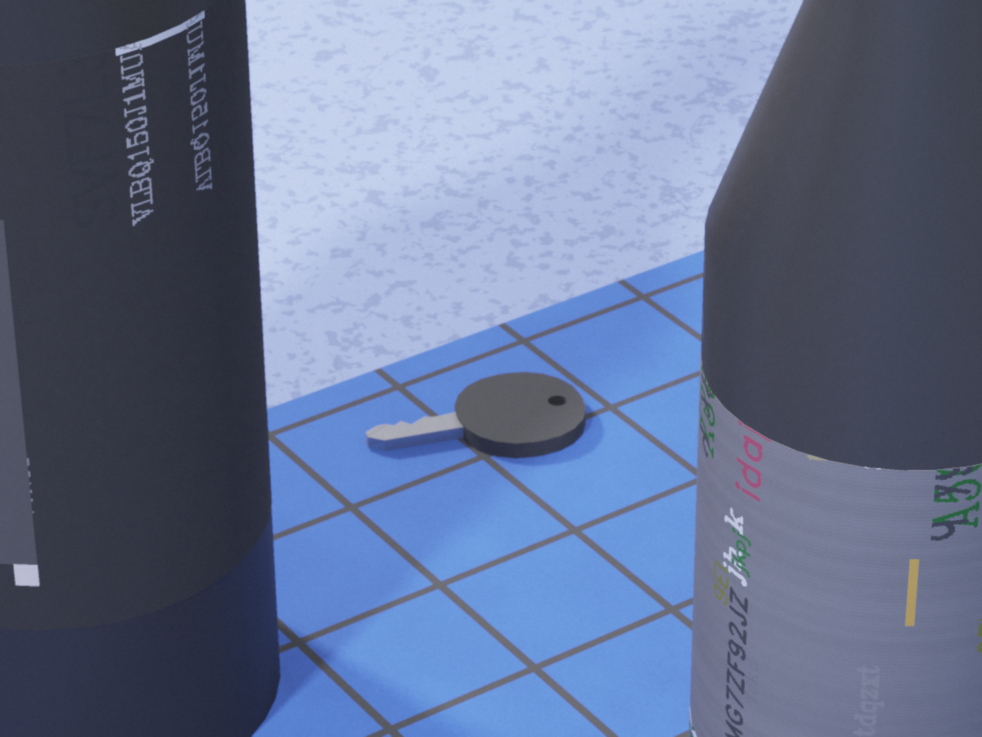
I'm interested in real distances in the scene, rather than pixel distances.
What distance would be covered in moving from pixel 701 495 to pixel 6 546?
127 millimetres

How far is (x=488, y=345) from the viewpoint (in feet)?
2.426

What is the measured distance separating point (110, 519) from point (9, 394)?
0.031 metres

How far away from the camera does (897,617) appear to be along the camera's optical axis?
50.6cm

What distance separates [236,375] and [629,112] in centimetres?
27.0

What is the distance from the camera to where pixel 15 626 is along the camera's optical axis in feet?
1.922

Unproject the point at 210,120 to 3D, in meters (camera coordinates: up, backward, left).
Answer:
(0.041, -0.554, 0.046)

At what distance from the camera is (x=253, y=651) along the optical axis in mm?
617

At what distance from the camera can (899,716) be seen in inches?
20.33

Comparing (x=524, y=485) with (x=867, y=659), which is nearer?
(x=867, y=659)

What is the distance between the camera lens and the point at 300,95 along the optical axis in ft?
2.767

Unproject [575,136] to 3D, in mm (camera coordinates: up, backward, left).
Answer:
(57, -824, -21)

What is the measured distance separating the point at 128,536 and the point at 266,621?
0.049 meters

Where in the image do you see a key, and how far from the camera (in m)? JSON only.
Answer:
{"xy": [498, 418], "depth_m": 0.708}

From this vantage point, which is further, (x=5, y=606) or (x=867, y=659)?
(x=5, y=606)

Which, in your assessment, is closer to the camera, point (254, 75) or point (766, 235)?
point (766, 235)

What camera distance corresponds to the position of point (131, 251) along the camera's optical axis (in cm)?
55.2

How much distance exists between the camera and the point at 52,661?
0.590 m
